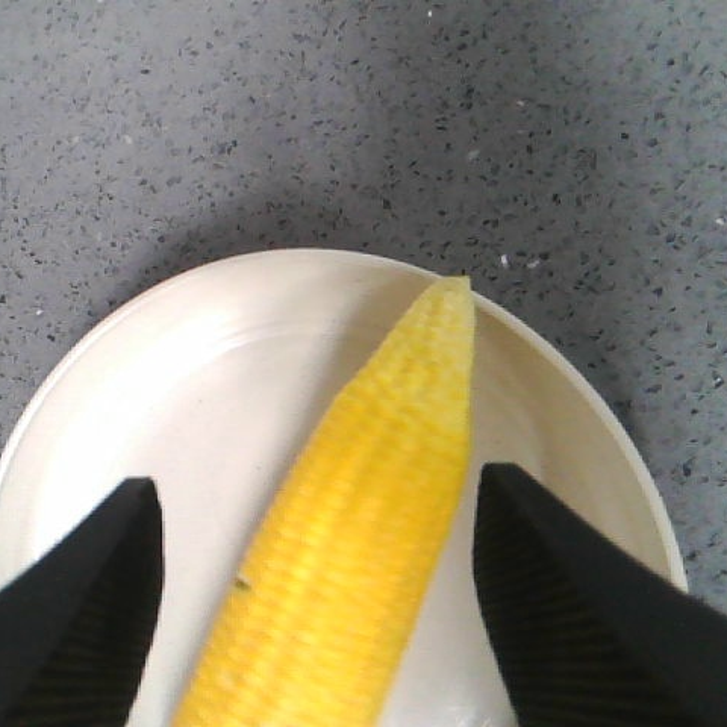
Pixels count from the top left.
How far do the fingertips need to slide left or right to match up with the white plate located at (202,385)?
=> Relative to the jaws, the side-to-side position of the white plate located at (202,385) is 3.5 cm left.
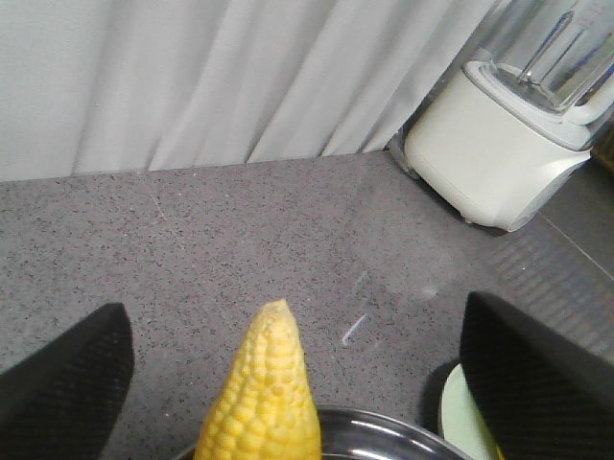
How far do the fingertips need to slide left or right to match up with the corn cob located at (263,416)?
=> Relative to the jaws, the side-to-side position of the corn cob located at (263,416) is 1.1 cm left.
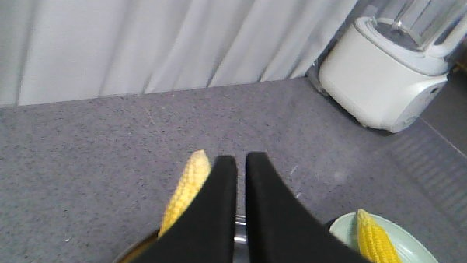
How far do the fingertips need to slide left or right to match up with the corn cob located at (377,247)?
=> Relative to the jaws, the side-to-side position of the corn cob located at (377,247) is 17.5 cm right.
